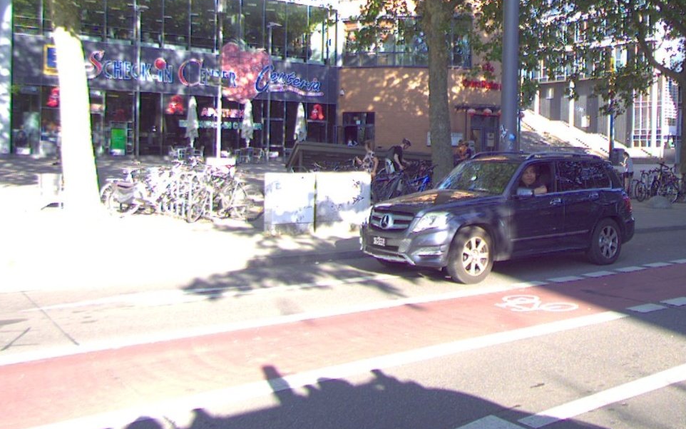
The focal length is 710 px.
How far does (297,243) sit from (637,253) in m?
5.42

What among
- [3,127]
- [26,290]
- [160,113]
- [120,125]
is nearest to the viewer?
[26,290]

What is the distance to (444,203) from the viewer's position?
879 cm

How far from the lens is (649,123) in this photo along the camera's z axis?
6854 cm

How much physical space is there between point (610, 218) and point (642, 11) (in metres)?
18.7

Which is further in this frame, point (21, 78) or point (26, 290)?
point (21, 78)

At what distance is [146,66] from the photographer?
40.6 meters

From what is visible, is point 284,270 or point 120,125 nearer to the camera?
point 284,270

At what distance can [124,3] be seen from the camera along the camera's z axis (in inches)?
1912

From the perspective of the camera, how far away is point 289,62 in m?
44.8

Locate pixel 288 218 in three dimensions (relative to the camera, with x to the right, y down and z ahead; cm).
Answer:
(-90, 5, 1237)

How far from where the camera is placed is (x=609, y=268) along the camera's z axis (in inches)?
376

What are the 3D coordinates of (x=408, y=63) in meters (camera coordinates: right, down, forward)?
(4.17, -9.19, 44.32)

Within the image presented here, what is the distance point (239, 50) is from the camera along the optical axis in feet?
141

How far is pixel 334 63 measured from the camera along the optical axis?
46.3 metres

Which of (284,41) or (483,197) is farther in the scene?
(284,41)

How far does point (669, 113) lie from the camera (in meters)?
67.3

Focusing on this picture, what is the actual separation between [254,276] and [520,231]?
135 inches

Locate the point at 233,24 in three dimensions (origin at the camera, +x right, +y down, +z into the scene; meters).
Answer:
(-6.74, -11.46, 44.99)

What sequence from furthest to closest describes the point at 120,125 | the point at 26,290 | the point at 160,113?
the point at 160,113, the point at 120,125, the point at 26,290

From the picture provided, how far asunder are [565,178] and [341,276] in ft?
11.5

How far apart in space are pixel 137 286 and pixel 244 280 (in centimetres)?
118

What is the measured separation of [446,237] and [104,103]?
34837 millimetres
